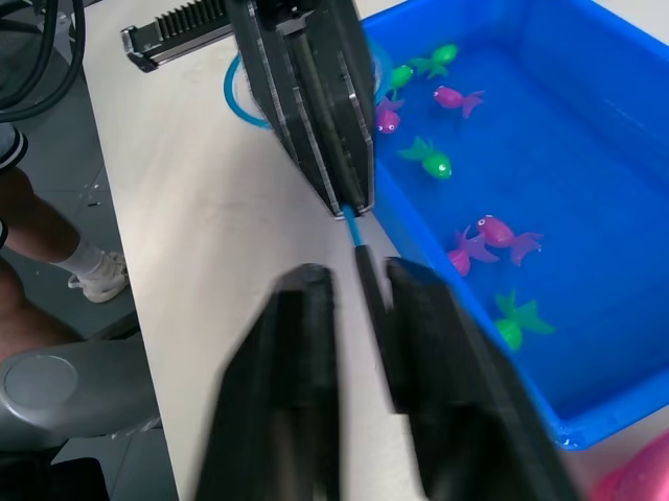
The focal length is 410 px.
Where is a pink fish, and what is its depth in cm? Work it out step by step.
Position in the image: (450, 98)
Opposite edges: (435, 99), (477, 105)
Apparent size = √((477 - 435)² + (105 - 99)²) = 42 px
Actual size ≈ 3.3 cm
Depth = focal length · actual size / apparent size = 410 · 3.3 / 42 = 32.2 cm
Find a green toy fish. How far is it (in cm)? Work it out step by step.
Position in the image: (444, 54)
Opposite edges: (419, 72), (455, 56)
Apparent size = √((455 - 419)² + (72 - 56)²) = 39 px
Actual size ≈ 3.0 cm
Depth = focal length · actual size / apparent size = 410 · 3.0 / 39 = 31.5 cm
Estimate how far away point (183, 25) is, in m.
0.13
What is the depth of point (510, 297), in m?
0.24
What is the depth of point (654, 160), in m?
0.26
